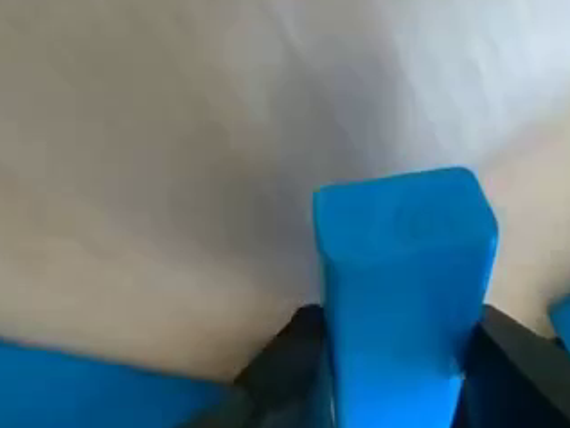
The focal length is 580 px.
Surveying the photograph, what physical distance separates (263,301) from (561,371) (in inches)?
2.52

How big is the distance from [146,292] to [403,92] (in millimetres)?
61

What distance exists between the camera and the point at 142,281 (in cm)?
11.3

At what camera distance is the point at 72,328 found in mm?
118

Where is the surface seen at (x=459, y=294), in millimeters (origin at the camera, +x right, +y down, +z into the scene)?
(25, 12, 82)

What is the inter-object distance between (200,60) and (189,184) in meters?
0.023

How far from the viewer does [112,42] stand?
81 mm

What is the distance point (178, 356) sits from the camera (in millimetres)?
130

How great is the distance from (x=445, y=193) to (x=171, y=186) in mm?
45

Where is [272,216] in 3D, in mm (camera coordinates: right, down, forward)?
(-2, 1, 107)

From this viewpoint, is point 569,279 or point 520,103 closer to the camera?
point 520,103

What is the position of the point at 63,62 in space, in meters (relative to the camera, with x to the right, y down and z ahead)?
(-0.030, -0.020, 0.082)

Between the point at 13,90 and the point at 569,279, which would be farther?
the point at 569,279

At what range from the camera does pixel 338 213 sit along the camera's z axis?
8.1 cm

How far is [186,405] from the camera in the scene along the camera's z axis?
5.06 inches

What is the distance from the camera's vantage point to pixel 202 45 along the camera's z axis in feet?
0.274

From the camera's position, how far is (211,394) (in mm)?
133

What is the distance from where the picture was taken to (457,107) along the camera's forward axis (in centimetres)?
9.6
